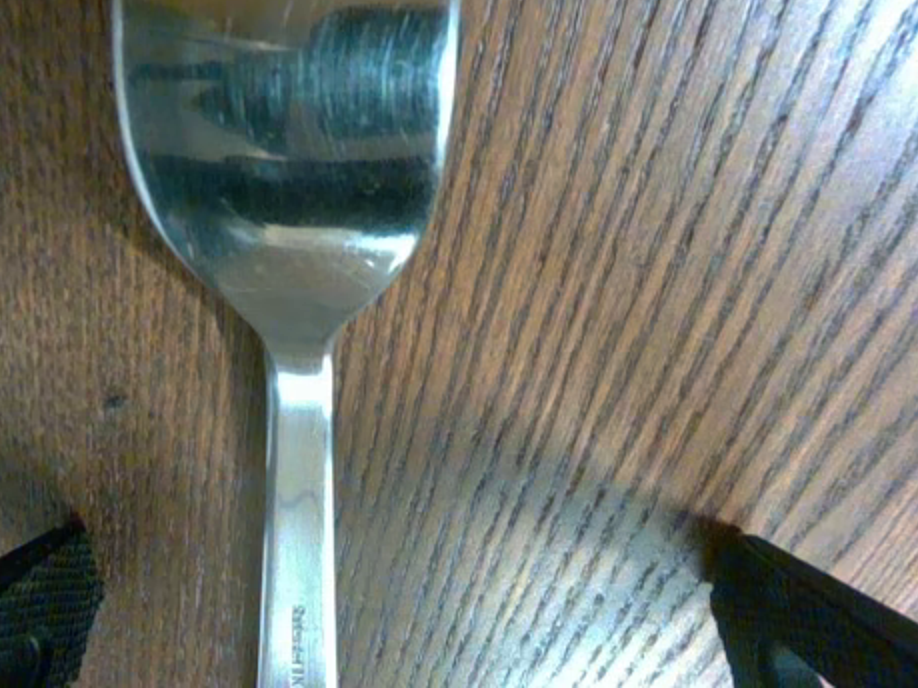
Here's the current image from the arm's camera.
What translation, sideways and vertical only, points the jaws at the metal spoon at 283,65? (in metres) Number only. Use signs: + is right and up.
(-0.010, 0.068)

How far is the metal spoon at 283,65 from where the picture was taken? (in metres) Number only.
0.055

